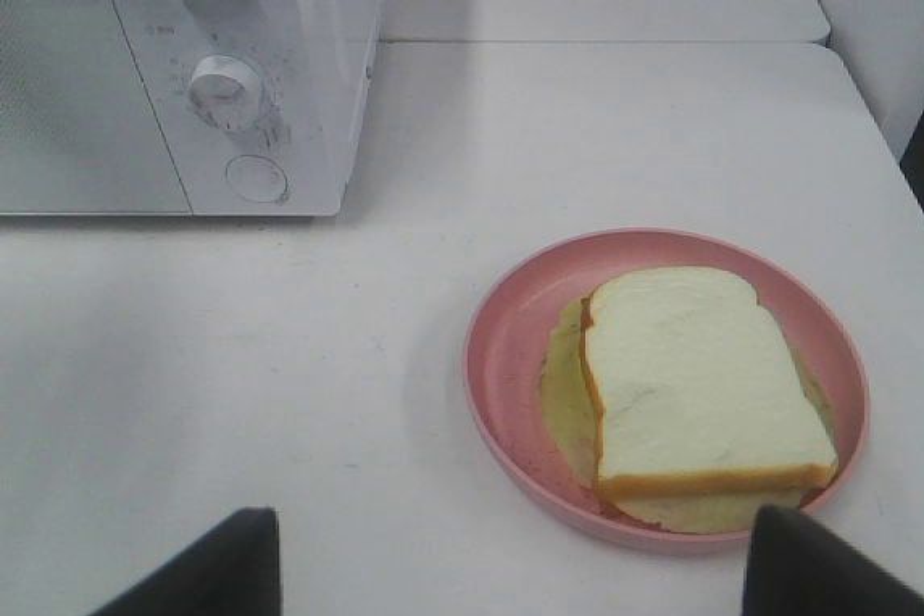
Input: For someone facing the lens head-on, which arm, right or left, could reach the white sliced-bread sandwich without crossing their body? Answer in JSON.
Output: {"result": "left"}
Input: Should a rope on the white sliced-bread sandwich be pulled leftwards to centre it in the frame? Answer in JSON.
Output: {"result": "yes"}
